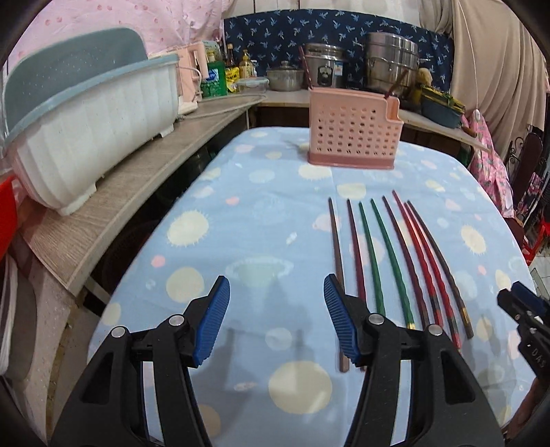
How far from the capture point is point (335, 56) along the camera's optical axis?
754 millimetres

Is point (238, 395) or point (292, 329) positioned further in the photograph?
point (292, 329)

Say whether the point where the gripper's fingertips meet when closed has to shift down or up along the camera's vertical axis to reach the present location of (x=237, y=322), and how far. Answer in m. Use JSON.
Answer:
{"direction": "down", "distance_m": 0.061}

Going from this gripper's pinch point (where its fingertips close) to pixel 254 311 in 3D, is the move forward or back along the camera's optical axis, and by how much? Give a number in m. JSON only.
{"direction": "forward", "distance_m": 0.065}

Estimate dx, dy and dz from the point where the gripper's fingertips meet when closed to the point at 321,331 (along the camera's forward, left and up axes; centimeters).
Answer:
(4.6, -4.4, -6.8)

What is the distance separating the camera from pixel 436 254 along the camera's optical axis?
22.6 centimetres

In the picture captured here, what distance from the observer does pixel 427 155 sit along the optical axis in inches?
17.60

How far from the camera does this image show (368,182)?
1.138 ft

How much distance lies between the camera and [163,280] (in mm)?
221

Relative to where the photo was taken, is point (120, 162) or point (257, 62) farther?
point (257, 62)

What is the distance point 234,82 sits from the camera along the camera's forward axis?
0.913 meters

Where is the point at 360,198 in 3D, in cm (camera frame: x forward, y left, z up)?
(31.4, -13.4, 3.9)

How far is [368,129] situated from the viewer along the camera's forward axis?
1.096 feet

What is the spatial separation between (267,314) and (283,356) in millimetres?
45

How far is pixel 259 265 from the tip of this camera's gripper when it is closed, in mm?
108

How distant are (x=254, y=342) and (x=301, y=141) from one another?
0.445m

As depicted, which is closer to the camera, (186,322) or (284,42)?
(186,322)

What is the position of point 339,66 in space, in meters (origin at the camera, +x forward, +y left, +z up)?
(0.783, -0.306, 0.755)

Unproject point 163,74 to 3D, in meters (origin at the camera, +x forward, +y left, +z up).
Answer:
(0.299, 0.224, 0.294)

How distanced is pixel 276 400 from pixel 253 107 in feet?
3.029

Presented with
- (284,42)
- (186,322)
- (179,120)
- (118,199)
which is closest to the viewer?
(186,322)

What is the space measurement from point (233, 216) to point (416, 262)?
0.257m

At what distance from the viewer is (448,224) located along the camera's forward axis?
0.262 m

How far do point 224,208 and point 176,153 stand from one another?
14.1 cm

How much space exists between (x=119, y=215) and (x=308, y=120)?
0.764 m

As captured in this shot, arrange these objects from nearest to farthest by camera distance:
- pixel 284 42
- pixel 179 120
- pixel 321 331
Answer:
pixel 321 331 < pixel 179 120 < pixel 284 42

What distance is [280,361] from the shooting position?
6.22 inches
